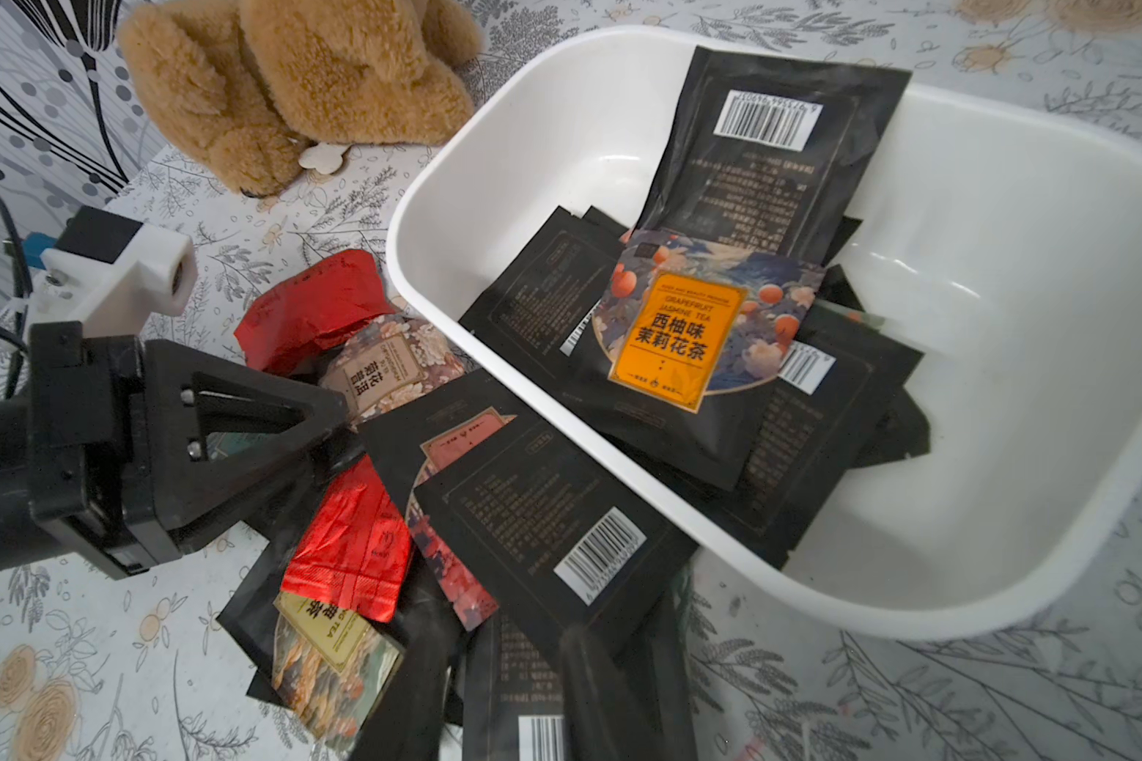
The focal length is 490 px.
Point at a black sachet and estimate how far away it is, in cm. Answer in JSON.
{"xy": [525, 746], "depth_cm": 16.5}
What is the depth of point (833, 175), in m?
0.18
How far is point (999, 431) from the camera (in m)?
0.17
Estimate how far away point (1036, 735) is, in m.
0.14
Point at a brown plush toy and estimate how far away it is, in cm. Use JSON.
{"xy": [308, 53], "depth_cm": 30.2}
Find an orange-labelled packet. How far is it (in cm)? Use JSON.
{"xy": [673, 343], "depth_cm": 19.3}
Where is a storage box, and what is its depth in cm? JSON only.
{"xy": [1061, 410], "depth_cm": 14.7}
